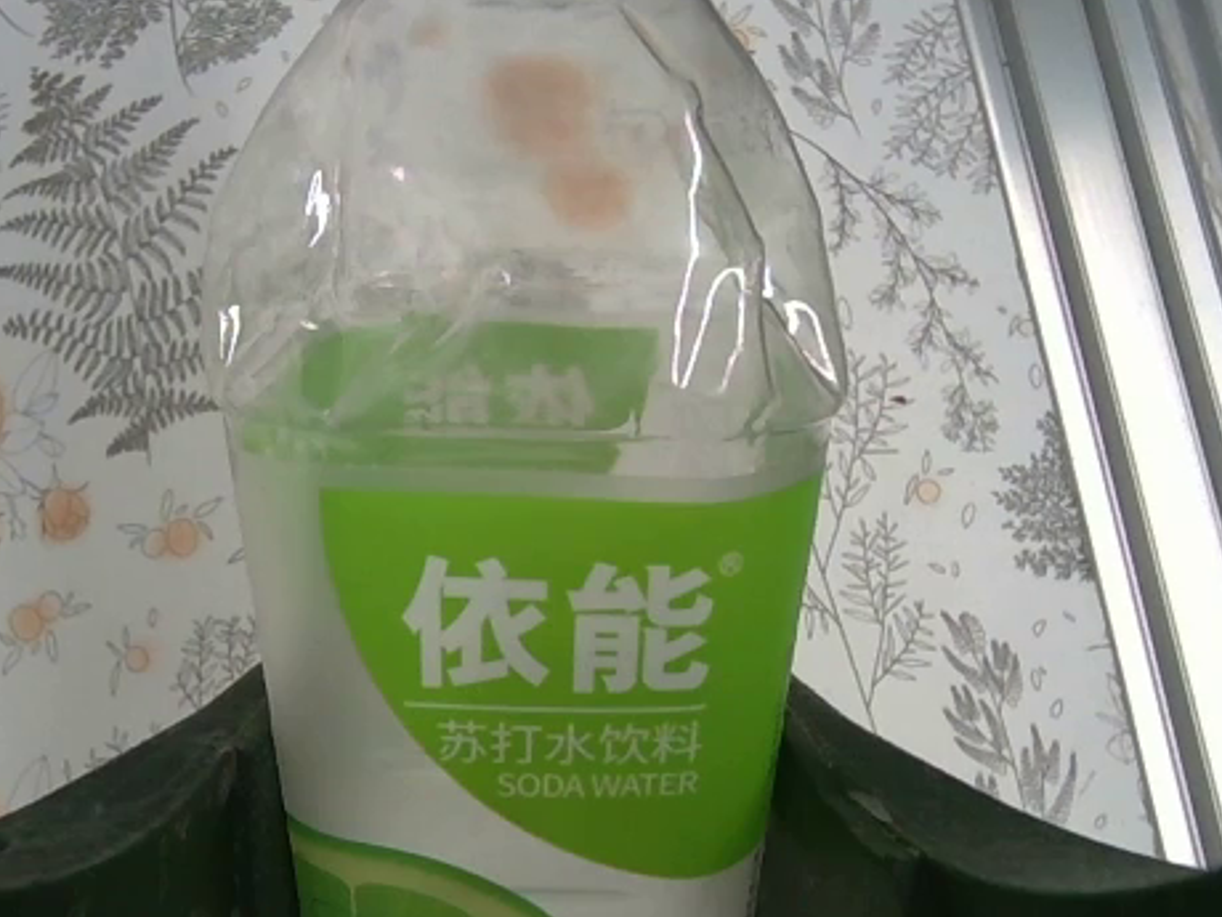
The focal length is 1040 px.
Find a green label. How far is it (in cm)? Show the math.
Location: (580, 655)
Opposite edges: (379, 686), (788, 677)
Size in pixels = √((788 - 379)² + (686 - 677)²) = 409 px
Actual size ≈ 3.8 cm
Distance from the camera = focal length × actual size / size in pixels = 1040 × 3.8 / 409 = 9.7 cm
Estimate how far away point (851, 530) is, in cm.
33.0
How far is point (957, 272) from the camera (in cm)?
34.1
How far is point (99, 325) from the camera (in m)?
0.37
